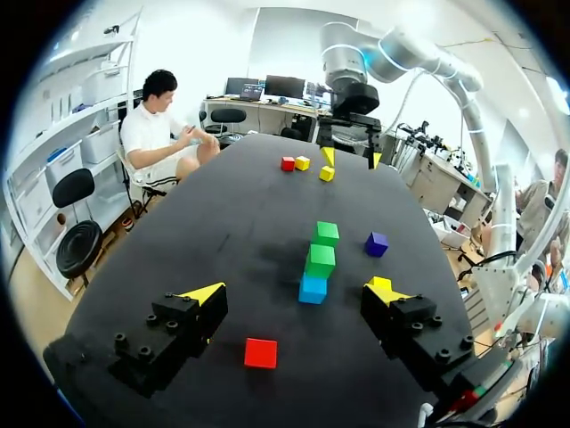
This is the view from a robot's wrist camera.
To make 'the yellow cube at 301,162 is ___ the camera than the red cube at 260,351' true, which would you put in the blank, closer to or farther from?
farther from
With x increasing toward the image's left edge, which of the red cube at 260,351 or the purple cube at 377,242 has the larger x?
the red cube
If you scatter-plot the objects' pixel coordinates on matplotlib's default y-up axes without inverting them, which of the purple cube at 377,242 or the red cube at 260,351 is plotted lower?
the purple cube
Sorting items by how far they are from the camera, closest first, does the yellow cube at 301,162 come after the green cube at 319,265?
yes
